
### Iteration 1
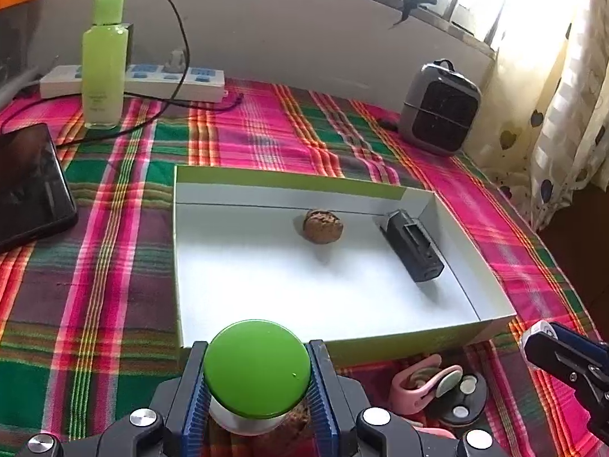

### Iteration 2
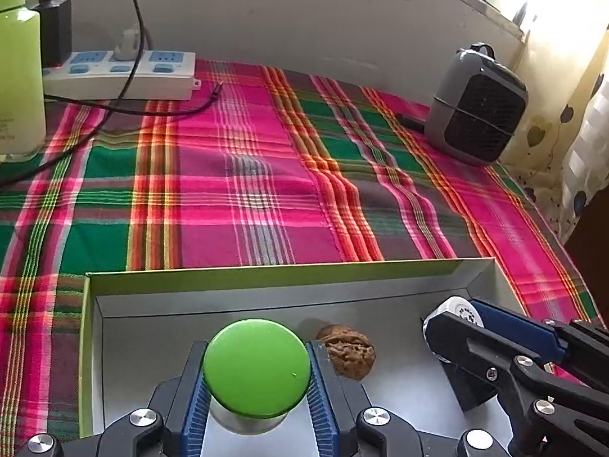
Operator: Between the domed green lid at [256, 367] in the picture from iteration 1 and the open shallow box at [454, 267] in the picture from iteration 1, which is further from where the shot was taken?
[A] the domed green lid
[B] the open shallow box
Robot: [B]
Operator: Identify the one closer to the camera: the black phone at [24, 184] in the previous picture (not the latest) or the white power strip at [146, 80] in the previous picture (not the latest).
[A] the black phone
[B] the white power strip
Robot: [A]

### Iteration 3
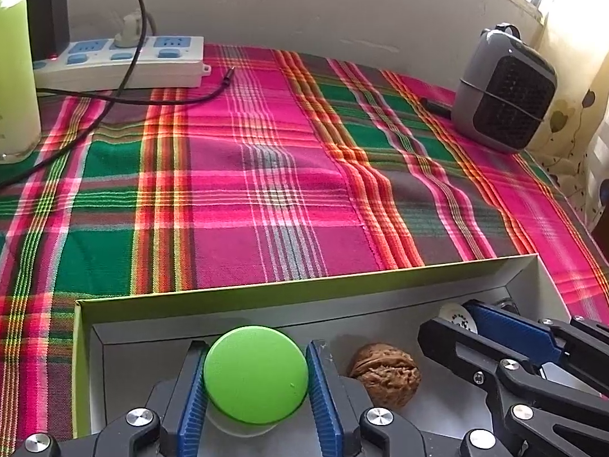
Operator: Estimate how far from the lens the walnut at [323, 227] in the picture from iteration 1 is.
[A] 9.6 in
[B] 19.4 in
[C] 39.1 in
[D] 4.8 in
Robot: [A]
